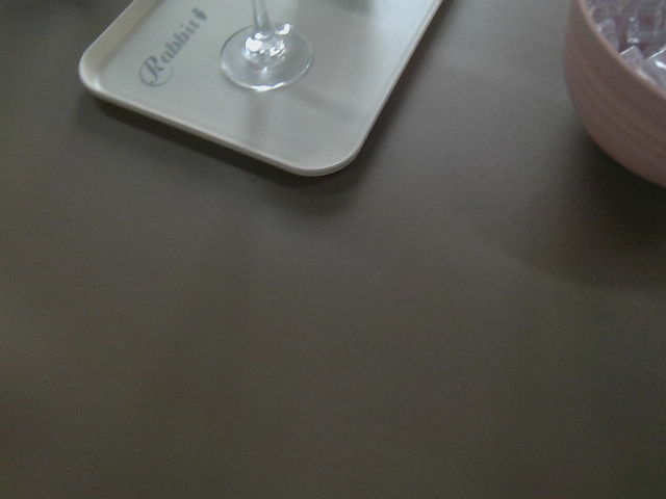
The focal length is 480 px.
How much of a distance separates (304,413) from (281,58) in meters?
0.266

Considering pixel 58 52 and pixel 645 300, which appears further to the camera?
pixel 58 52

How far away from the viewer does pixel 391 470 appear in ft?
0.778

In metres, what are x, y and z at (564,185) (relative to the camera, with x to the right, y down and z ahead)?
(0.147, -0.043, 0.308)

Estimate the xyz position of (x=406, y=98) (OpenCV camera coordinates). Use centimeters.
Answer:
(5.3, -11.2, 35.2)

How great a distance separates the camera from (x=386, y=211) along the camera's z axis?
0.305m

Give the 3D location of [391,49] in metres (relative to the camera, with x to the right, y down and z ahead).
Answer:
(0.045, -0.156, 0.372)

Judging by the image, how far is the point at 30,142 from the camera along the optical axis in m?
0.360

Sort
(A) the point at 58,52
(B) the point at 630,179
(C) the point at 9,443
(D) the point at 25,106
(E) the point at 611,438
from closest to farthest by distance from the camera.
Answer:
(E) the point at 611,438
(C) the point at 9,443
(B) the point at 630,179
(D) the point at 25,106
(A) the point at 58,52

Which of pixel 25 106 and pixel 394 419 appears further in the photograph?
pixel 25 106

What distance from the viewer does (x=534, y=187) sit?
30.8 centimetres

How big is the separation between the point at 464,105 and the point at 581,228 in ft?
0.384

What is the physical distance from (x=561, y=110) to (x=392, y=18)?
152 mm

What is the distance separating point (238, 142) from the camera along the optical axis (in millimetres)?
336

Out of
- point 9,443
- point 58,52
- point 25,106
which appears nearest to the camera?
point 9,443

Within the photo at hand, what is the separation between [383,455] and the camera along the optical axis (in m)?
0.241

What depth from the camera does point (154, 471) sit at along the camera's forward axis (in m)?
0.245

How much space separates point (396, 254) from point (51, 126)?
0.281m

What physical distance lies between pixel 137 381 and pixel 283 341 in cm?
8.3

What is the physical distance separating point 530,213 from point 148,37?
0.332 meters

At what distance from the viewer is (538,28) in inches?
14.69

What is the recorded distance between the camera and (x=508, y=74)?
1.160 ft

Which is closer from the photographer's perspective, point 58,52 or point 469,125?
point 469,125
